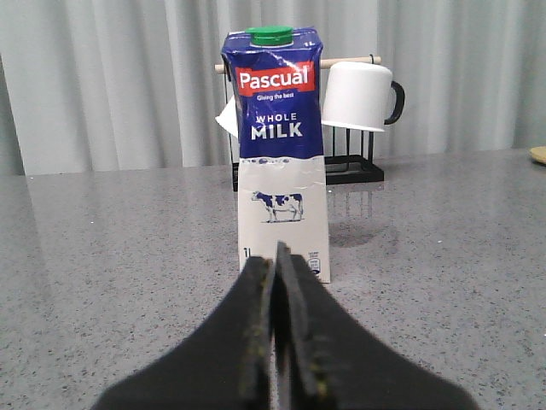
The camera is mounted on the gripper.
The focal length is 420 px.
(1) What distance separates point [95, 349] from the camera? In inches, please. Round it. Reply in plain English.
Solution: The camera is separated from point [95, 349] by 11 inches.
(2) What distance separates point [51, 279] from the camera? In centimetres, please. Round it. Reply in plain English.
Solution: Point [51, 279] appears at a camera distance of 38 centimetres.
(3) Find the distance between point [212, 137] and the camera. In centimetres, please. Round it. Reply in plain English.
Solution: The camera is separated from point [212, 137] by 80 centimetres.
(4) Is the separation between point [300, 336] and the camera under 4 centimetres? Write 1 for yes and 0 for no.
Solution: 0
